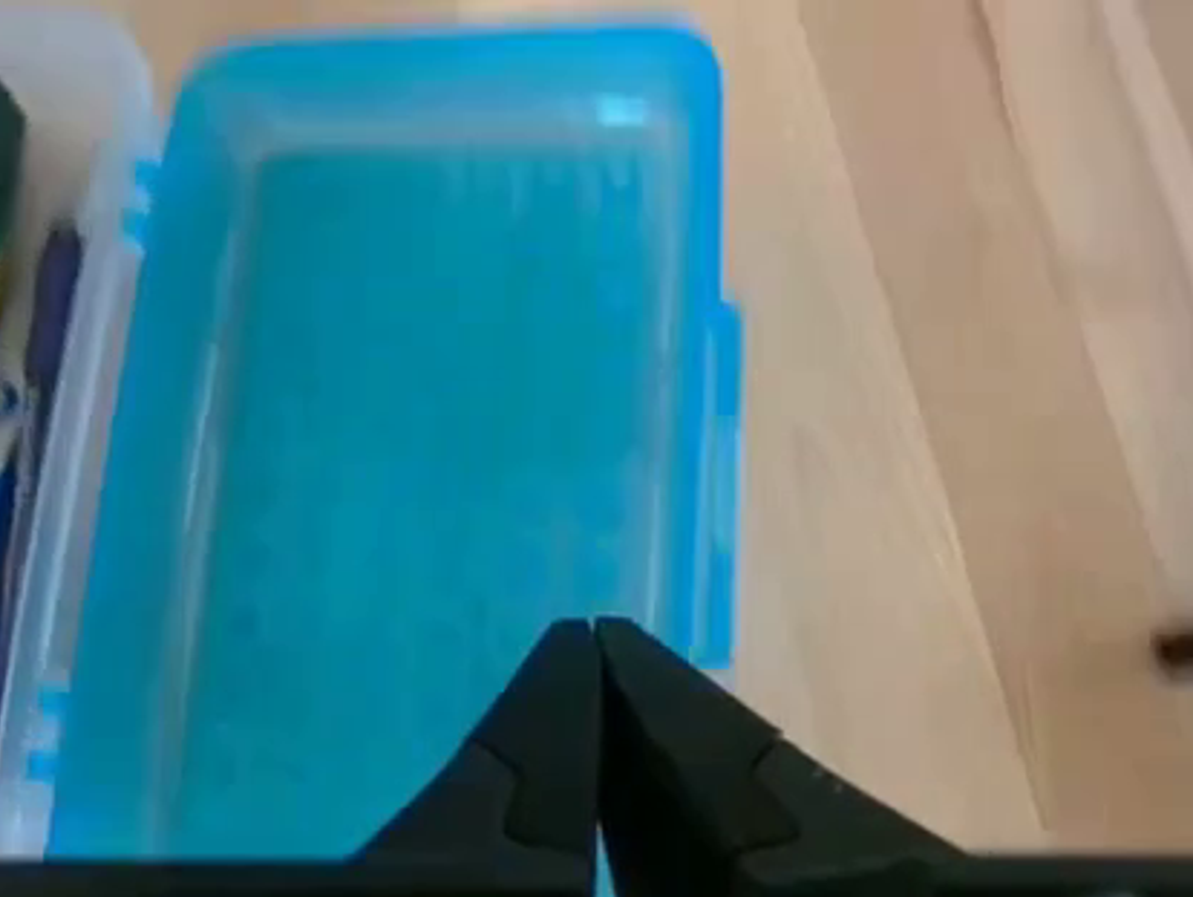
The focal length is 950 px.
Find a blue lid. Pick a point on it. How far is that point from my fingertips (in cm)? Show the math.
Where the fingertips would meet: pixel (585, 683), depth ≈ 10.9 cm
Blue lid: pixel (425, 448), depth ≈ 23.5 cm
Forward = object depth - fingertip depth = 23.5 - 10.9 = 12.6 cm
Right of the fingertips ≈ -2.8 cm
Down from the fingertips ≈ -3.7 cm
Distance = sqrt(forward^2 + right^2 + down^2) = sqrt(12.6^2 + (-2.8)^2 + (-3.7)^2) = 13.4 cm
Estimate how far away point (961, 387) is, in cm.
24.1
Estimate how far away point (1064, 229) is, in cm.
24.8
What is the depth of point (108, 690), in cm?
21.8
